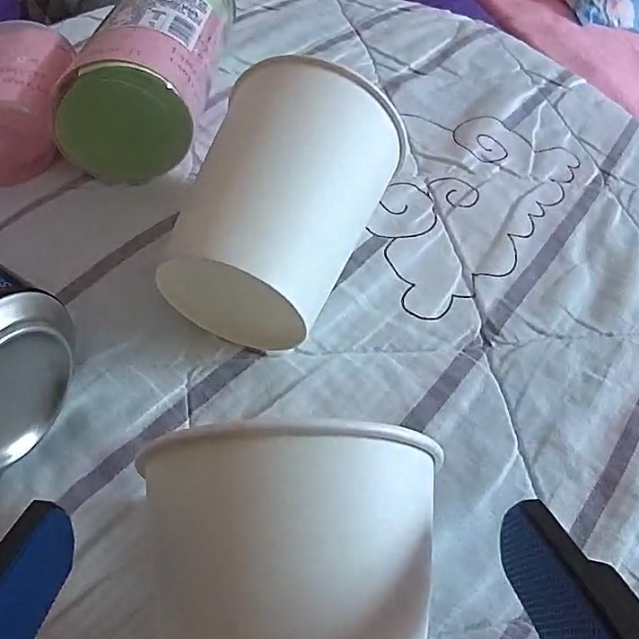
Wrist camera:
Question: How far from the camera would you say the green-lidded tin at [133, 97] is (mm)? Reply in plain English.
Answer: Roughly 202 mm.

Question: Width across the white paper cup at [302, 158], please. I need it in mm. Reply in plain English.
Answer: The white paper cup at [302, 158]: about 58 mm.

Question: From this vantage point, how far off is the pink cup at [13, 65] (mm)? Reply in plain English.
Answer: It's roughly 213 mm from the lens.

